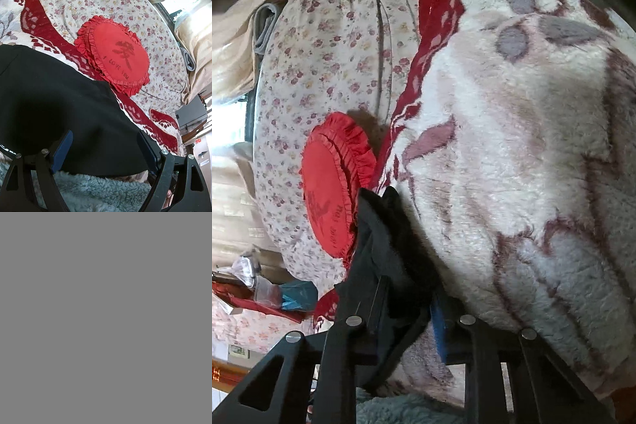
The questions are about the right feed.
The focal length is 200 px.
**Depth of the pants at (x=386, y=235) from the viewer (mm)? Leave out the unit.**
132

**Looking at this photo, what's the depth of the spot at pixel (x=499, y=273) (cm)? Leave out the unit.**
8.2

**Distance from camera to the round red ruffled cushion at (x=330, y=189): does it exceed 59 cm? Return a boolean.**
False

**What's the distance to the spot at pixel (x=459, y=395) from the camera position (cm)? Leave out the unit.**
9.8

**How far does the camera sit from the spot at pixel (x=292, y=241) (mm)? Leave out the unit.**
842

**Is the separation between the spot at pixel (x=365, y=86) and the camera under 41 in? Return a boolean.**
True

